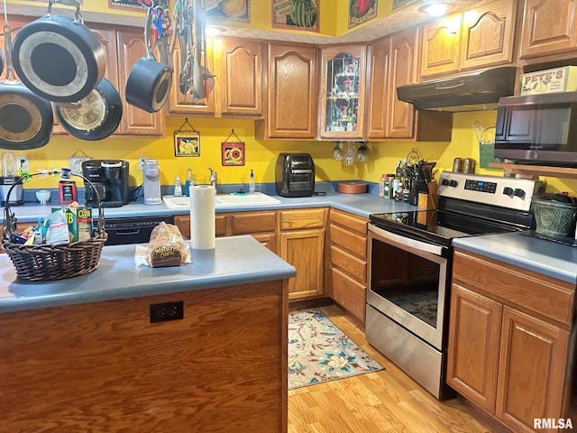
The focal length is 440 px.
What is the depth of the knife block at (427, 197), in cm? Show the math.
Opposite edges: (432, 179), (432, 209)
Actual span ≈ 21.0 cm
Span in pixels = 209 − 179 = 30 px
Distance from the camera = focal length × actual span ÷ span in pixels = 440 × 21.0 ÷ 30 = 308.0 cm
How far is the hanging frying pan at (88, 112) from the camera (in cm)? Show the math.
Opposite edges: (61, 125), (119, 93)
Actual span ≈ 24.5 cm
Span in pixels = √((119 − 61)² + (125 − 93)²) = 66 px
Distance from the camera = focal length × actual span ÷ span in pixels = 440 × 24.5 ÷ 66 = 163.3 cm
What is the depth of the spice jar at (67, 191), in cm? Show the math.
Opposite edges: (66, 179), (66, 205)
Actual span ≈ 18.3 cm
Span in pixels = 205 − 179 = 26 px
Distance from the camera = focal length × actual span ÷ span in pixels = 440 × 18.3 ÷ 26 = 309.7 cm
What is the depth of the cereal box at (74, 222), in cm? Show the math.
Opposite edges: (51, 211), (91, 211)
Actual span ≈ 13.4 cm
Span in pixels = 91 − 51 = 40 px
Distance from the camera = focal length × actual span ÷ span in pixels = 440 × 13.4 ÷ 40 = 147.4 cm
